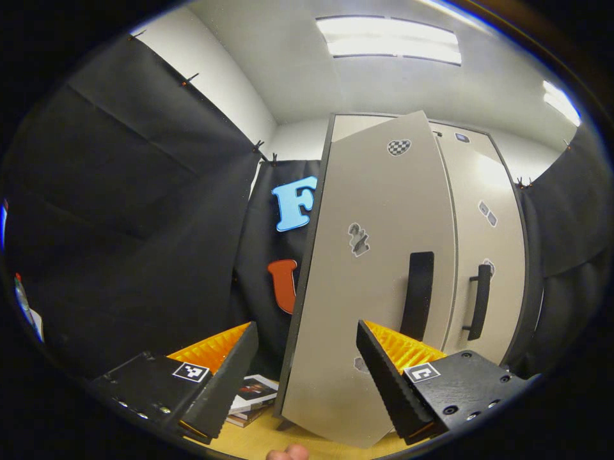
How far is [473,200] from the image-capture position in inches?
12.62

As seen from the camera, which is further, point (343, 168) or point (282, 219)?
point (282, 219)

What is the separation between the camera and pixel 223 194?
38.01 inches

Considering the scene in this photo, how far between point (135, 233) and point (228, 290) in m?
0.61

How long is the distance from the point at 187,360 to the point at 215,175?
0.99 metres

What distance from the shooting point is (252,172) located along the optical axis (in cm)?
118.5

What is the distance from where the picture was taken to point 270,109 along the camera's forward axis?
1819 millimetres

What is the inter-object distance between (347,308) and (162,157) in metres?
0.84

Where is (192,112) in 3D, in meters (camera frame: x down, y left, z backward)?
(-0.593, 0.507, -0.658)

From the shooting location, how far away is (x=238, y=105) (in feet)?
4.51

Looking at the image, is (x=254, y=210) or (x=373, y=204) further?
(x=254, y=210)

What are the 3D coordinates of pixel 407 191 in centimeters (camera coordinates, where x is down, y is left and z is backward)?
(-8.0, -18.4, -33.6)

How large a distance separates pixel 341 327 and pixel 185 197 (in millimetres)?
803

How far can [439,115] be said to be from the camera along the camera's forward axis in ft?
4.65

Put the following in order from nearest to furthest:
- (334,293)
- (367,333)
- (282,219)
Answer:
1. (367,333)
2. (334,293)
3. (282,219)

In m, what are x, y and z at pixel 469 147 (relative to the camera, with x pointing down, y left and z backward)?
(-0.264, -0.446, -0.386)

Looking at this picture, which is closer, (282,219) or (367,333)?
(367,333)

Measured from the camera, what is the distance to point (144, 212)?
1.874ft

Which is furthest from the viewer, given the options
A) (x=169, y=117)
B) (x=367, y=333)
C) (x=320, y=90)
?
(x=320, y=90)

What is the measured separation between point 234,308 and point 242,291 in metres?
0.13

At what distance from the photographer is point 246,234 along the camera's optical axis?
111.9 centimetres

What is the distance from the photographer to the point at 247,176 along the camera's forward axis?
114.2cm

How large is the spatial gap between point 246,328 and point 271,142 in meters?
2.14
